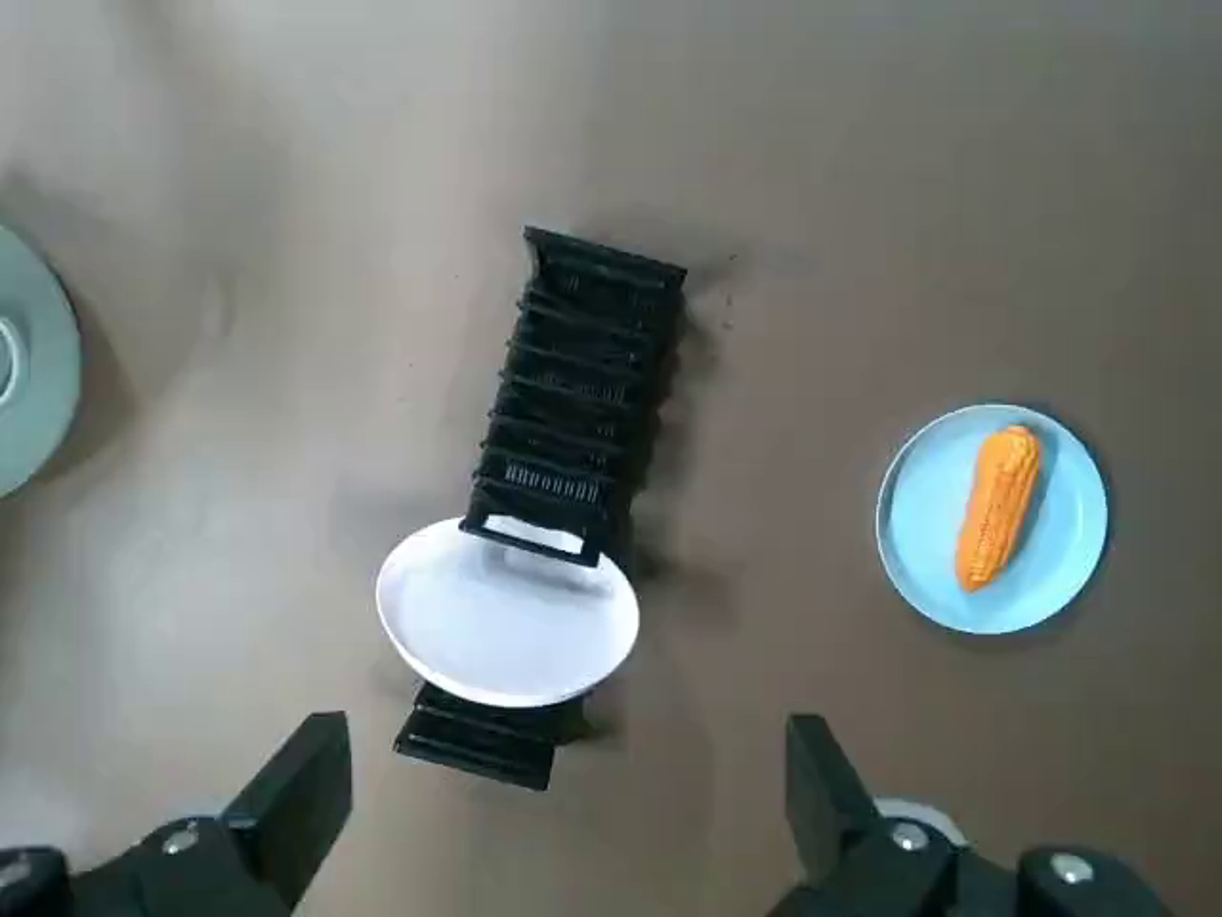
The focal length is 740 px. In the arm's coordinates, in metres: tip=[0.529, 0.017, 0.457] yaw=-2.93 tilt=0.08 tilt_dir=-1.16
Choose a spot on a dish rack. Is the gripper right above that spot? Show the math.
Dish rack: at (566, 449)
Where the gripper would land: (614, 511)
Error right in the picture ~ -0.036 m
Error up in the picture ~ 0.050 m
Picture right, in the arm's axes = (cos(yaw), sin(yaw)) = (cos(-2.93), sin(-2.93)) = (-0.978, -0.210)
Picture up, in the arm's axes = (-sin(yaw), cos(yaw)) = (0.210, -0.978)
Move = error right * picture right + error up * picture up = -0.036 * (-0.978, -0.210) + 0.050 * (0.210, -0.978) = (0.046, -0.041) m
Goal = tip + move = (0.529, 0.017) + (0.046, -0.041) = (0.575, -0.024) m
Length of the move = sqrt(0.046**2 + (-0.041)**2) = 0.062 m
Lined up (within 0.02 m)? 0.062 >= 0.02, so no
